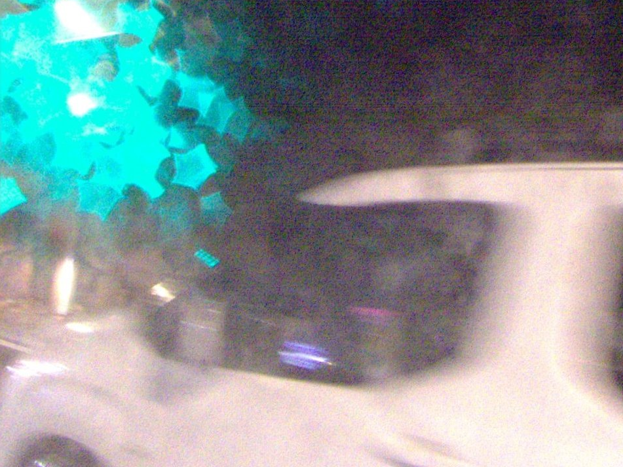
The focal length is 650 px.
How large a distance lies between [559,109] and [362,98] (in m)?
3.59

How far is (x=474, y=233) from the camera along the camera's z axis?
5.48 feet

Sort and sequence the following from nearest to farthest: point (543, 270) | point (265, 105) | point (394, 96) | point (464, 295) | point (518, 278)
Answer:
point (543, 270) < point (518, 278) < point (464, 295) < point (394, 96) < point (265, 105)

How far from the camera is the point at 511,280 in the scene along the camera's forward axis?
1620 millimetres

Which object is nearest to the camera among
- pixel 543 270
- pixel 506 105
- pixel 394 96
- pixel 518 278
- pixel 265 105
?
pixel 543 270

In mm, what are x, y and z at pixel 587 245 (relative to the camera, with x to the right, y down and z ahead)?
(666, 26, 1497)

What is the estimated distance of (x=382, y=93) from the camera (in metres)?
10.9

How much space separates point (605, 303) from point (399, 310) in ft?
5.96

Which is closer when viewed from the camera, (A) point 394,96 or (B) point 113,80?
(B) point 113,80

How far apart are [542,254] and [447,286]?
427 mm

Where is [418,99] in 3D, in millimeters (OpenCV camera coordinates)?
(1811, -2166, 10724)

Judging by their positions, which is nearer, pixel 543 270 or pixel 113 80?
pixel 543 270

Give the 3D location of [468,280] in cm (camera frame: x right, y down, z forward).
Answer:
(46, 13, 182)

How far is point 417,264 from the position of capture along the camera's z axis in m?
1.71

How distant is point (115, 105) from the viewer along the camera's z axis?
832 centimetres

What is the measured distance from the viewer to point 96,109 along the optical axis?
836 cm

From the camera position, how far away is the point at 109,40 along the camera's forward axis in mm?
8053

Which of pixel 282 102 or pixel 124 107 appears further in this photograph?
pixel 282 102

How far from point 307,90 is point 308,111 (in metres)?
0.54

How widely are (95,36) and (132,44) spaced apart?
43cm

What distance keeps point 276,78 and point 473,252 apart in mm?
10668

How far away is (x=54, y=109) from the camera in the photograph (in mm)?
16589

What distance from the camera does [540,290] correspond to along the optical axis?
4.82ft
